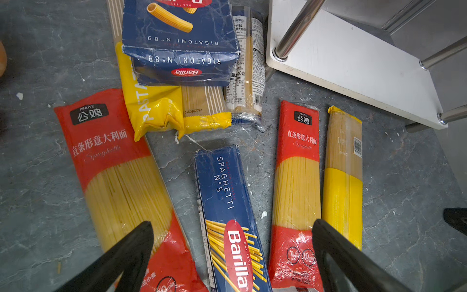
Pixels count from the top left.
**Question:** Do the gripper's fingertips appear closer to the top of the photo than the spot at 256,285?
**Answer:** Yes.

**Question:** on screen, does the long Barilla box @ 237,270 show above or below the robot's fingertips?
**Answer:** Below.

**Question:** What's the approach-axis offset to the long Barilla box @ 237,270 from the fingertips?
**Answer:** Approx. 5.0 cm.

